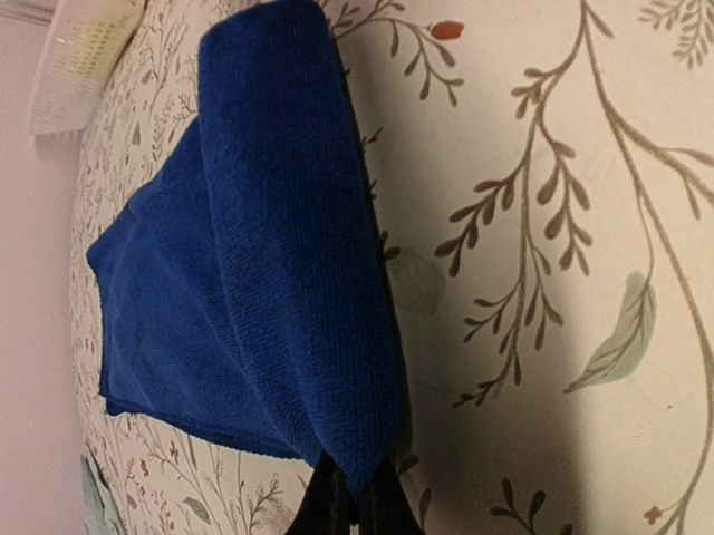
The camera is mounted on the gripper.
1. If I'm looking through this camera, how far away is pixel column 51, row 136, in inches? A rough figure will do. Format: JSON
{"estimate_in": 19}
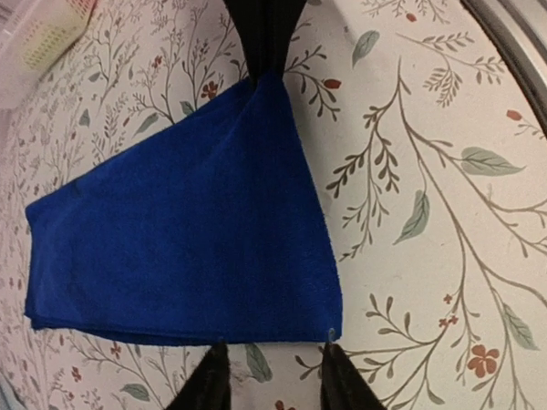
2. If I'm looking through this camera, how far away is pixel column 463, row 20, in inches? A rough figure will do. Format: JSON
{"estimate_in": 6}
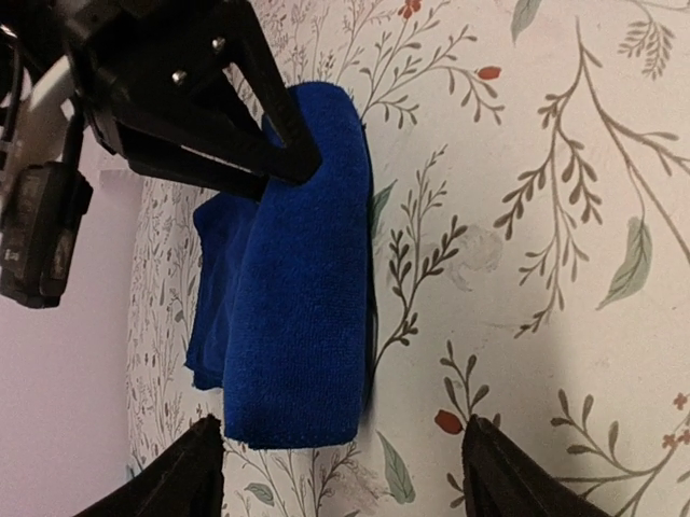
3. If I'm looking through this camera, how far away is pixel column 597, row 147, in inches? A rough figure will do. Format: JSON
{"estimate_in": 4}
